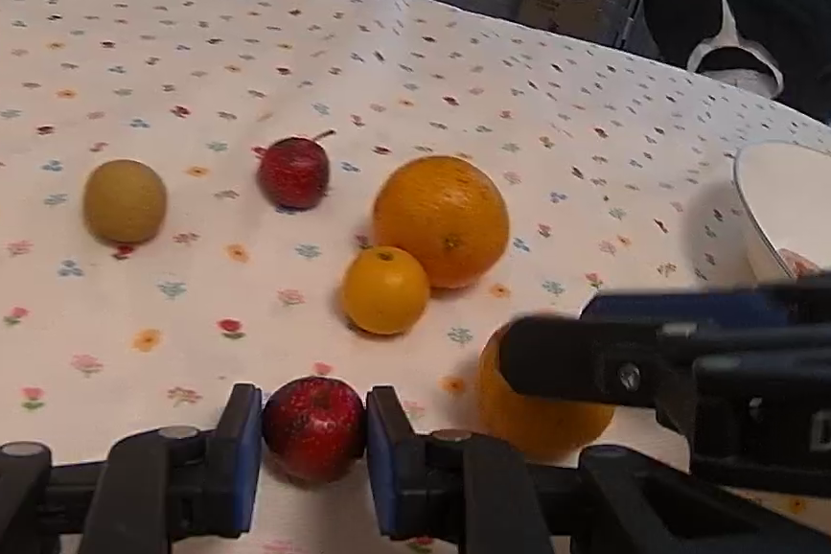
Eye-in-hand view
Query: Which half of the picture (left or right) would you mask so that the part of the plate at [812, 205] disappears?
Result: Right
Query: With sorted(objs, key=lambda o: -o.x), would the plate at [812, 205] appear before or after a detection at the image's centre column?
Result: Before
